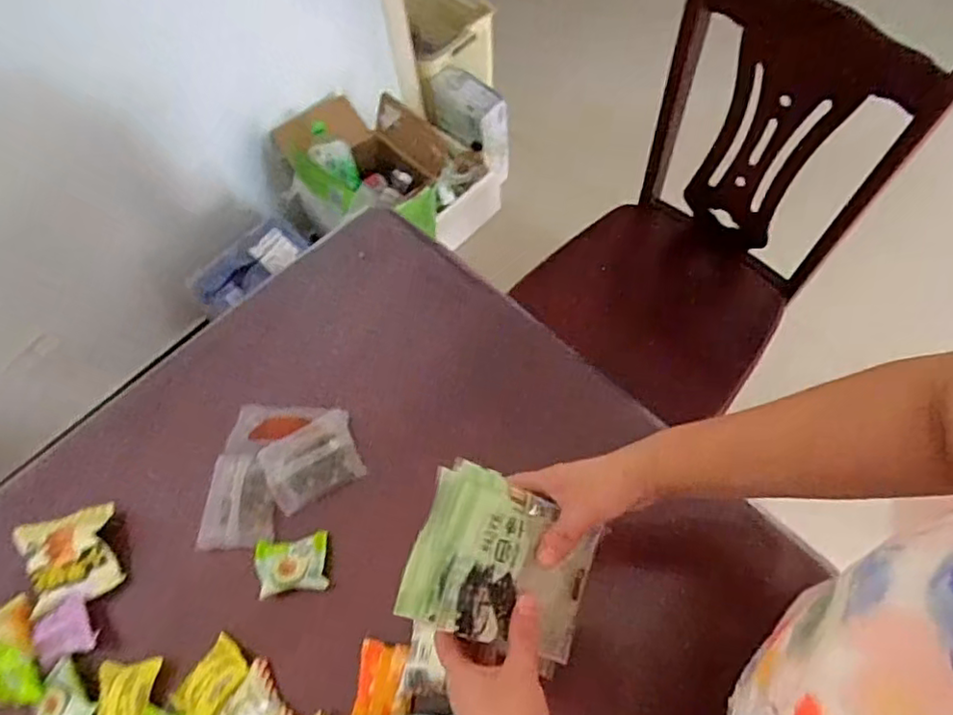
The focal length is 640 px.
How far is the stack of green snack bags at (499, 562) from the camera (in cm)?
49.1
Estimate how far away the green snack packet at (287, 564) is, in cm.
67.2
